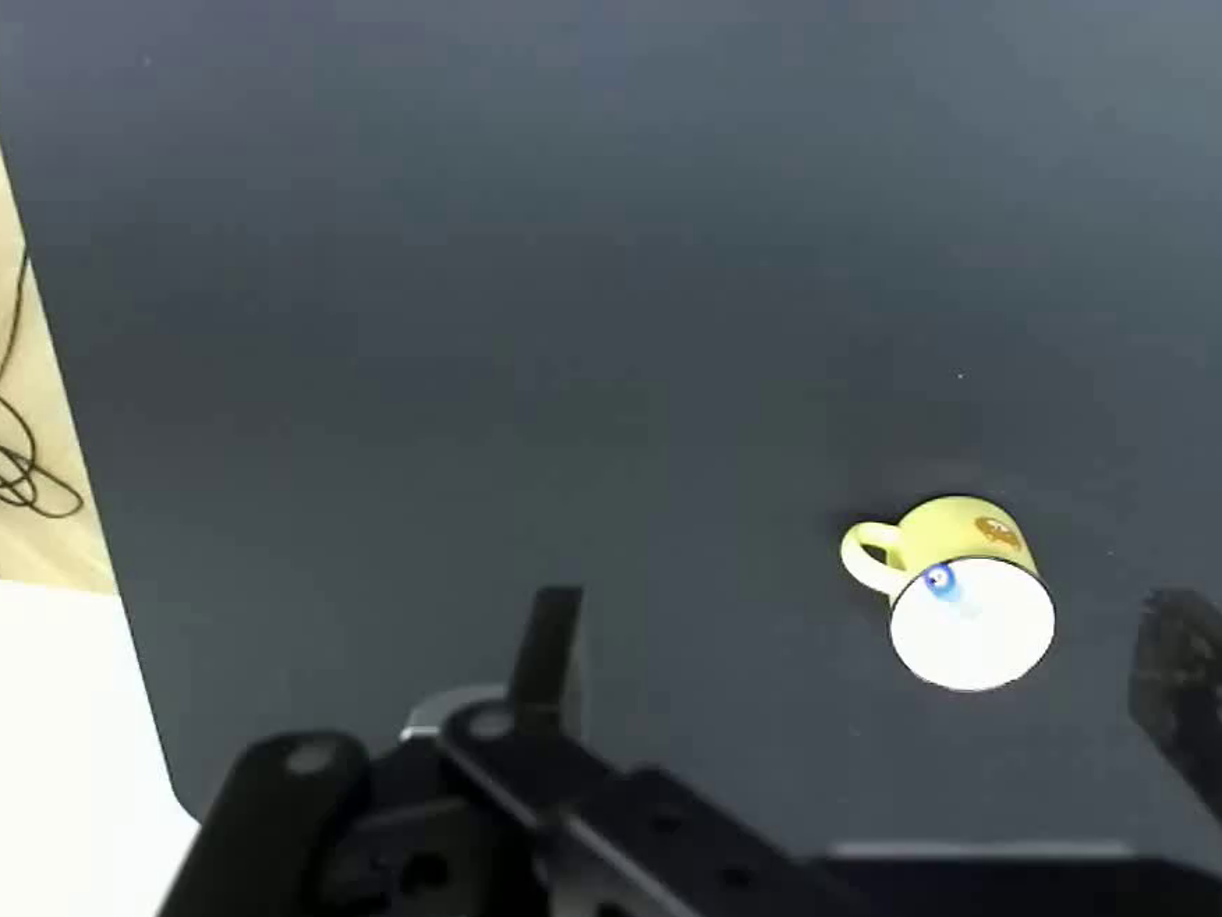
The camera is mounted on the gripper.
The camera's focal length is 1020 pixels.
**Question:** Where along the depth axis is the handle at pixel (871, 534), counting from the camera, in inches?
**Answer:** Approx. 25.3 inches.

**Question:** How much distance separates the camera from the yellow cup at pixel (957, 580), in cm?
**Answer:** Approx. 57.7 centimetres.

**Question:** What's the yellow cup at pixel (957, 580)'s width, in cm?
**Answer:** Approx. 9.1 centimetres.

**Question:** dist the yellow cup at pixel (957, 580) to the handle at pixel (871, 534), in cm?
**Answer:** Approx. 7.9 centimetres.

